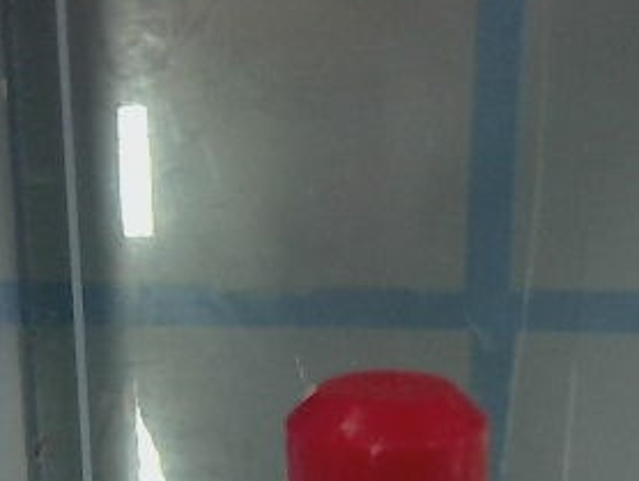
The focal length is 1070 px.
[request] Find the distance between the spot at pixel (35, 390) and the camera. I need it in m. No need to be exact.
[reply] The spot at pixel (35, 390) sits about 0.24 meters away.
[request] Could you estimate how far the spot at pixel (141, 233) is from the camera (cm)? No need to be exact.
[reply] 23 centimeters from the camera.
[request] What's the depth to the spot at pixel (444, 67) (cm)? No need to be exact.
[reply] The depth is 23 centimeters.
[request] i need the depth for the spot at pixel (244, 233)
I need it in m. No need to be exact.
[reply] Approximately 0.23 meters.
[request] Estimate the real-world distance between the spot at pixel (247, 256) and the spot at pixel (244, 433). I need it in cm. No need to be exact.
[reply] My estimate is 4 centimeters.
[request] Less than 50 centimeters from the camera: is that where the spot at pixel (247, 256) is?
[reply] Yes
